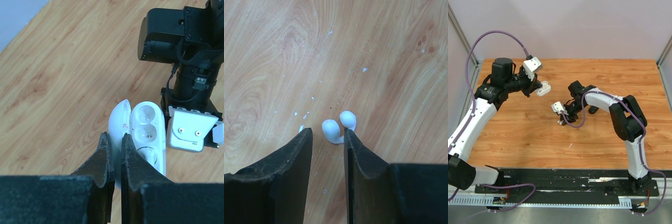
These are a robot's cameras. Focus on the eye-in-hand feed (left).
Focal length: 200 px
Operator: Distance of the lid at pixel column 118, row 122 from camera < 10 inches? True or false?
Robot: true
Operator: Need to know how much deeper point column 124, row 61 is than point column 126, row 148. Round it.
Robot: roughly 15 inches
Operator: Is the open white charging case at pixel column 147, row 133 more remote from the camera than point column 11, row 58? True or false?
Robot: false
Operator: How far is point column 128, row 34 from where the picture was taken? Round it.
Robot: roughly 20 inches
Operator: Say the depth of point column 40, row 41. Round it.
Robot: roughly 21 inches
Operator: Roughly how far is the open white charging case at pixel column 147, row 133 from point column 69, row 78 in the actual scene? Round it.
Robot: roughly 15 inches
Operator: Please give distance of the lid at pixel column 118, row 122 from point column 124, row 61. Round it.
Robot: roughly 14 inches
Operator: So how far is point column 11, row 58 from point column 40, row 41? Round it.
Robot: roughly 3 inches
